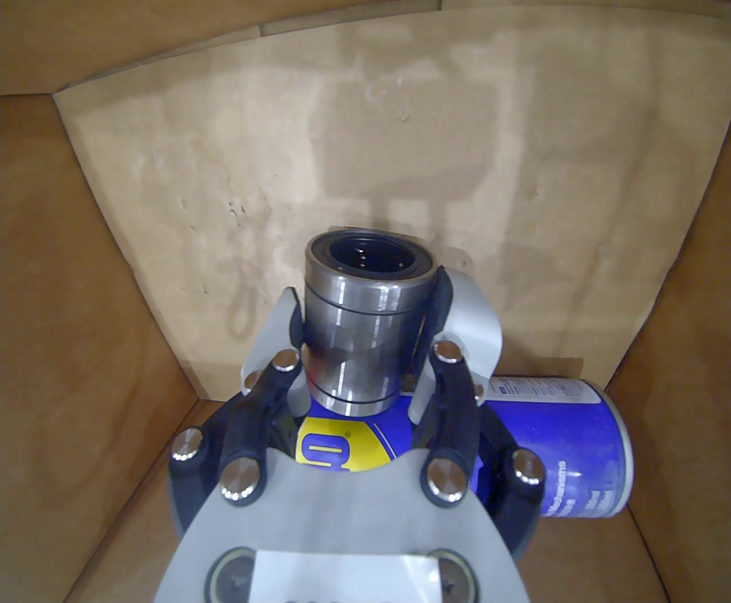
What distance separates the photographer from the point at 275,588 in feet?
0.147

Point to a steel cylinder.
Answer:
(356, 273)
